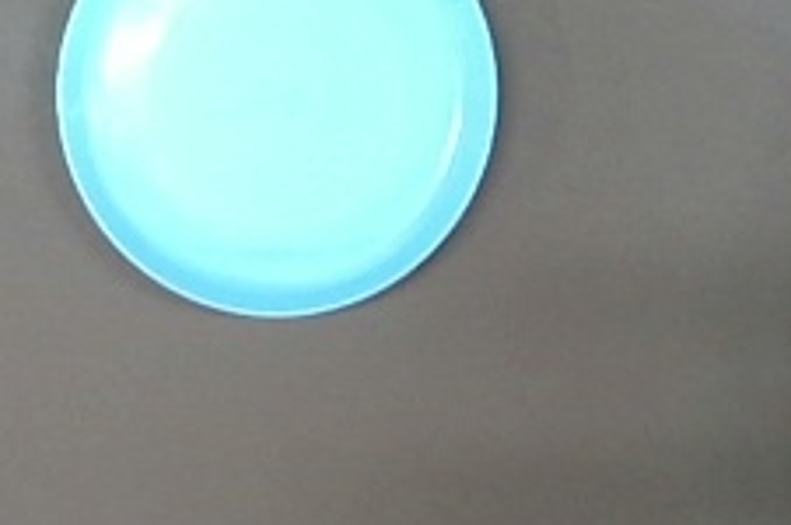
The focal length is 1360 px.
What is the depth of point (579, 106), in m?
0.591
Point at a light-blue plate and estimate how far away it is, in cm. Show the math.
Pixel: (274, 85)
Opposite edges: (57, 94), (495, 94)
Size in pixels = 495 − 57 = 438 px
Actual size ≈ 18.6 cm
Depth = focal length × actual size ÷ size in pixels = 1360 × 18.6 ÷ 438 = 57.8 cm
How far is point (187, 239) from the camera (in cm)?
59.5
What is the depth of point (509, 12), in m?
0.585
